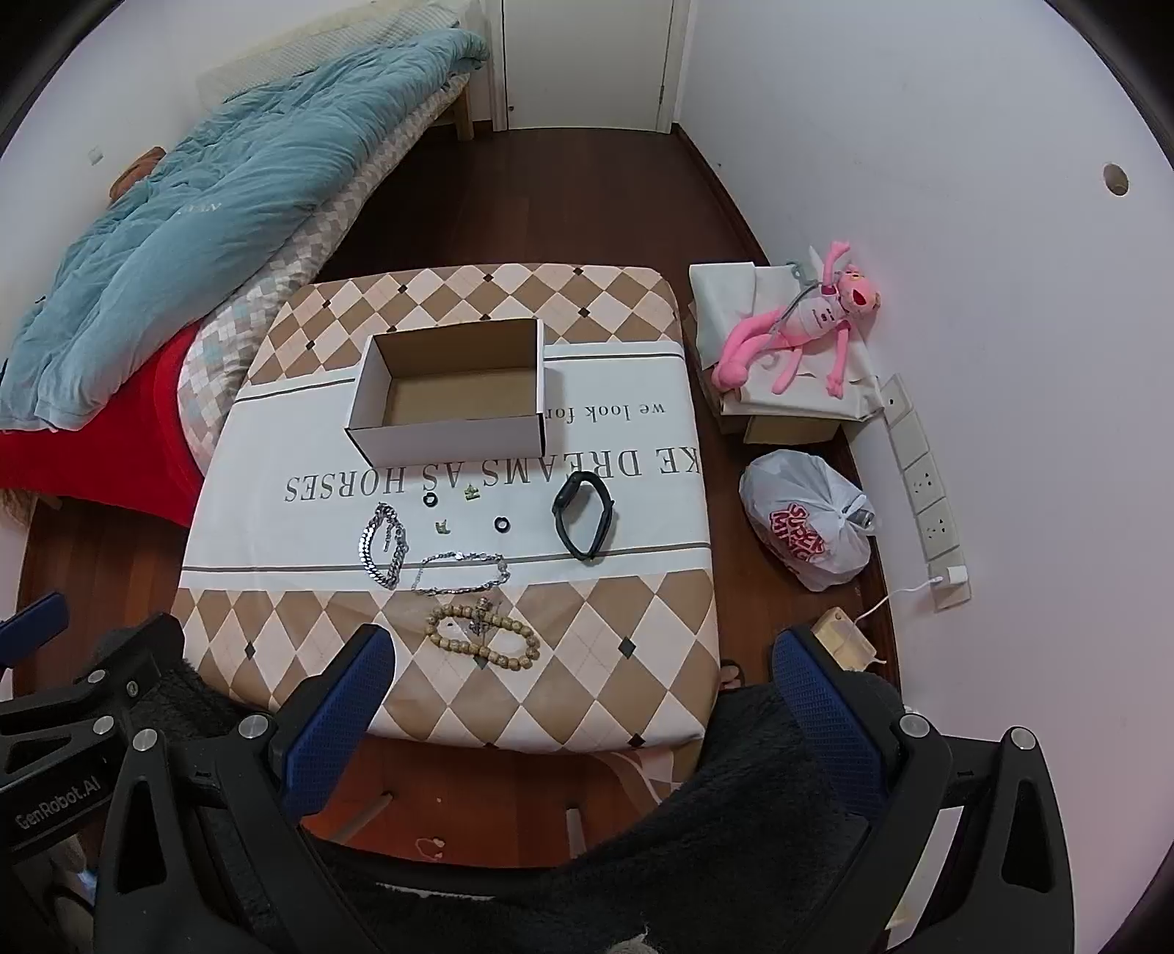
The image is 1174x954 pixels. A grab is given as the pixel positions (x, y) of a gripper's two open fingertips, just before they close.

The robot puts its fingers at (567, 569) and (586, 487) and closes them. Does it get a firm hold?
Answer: No

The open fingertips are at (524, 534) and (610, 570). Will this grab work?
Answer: No

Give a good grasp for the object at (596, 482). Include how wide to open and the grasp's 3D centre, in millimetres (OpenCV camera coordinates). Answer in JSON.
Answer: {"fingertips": [[547, 498], [620, 535]], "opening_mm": 73, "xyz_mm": [0, 16, 403]}

